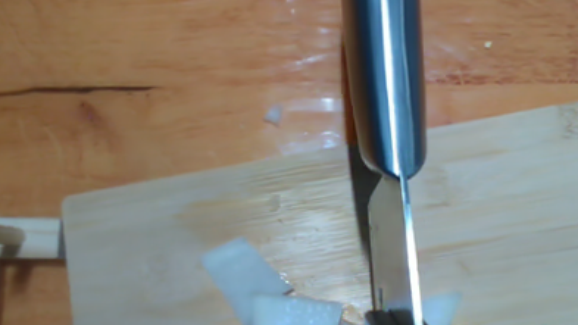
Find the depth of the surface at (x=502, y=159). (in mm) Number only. 297
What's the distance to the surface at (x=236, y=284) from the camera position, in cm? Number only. 29.7
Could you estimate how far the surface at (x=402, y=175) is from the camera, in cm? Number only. 17.6
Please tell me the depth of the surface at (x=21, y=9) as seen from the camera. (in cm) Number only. 35.8
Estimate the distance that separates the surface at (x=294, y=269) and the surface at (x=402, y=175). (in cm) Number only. 13.3
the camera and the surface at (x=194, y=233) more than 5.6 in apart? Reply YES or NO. YES.
